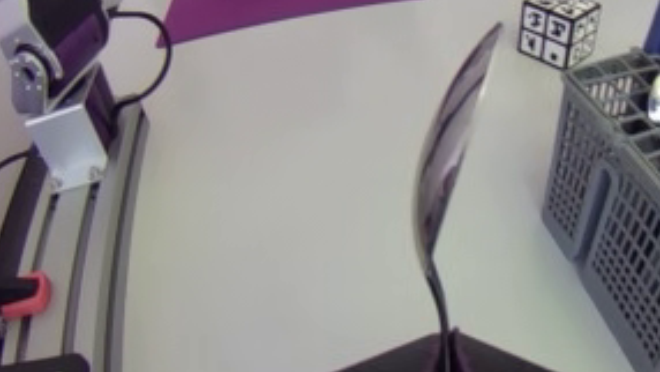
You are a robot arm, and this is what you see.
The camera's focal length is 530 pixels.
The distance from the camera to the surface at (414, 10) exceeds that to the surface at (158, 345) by 28cm.
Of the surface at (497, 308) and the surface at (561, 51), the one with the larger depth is the surface at (561, 51).
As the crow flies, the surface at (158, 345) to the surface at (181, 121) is 24cm.
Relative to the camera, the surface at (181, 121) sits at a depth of 50cm.
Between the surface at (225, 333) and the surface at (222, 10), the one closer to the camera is the surface at (225, 333).
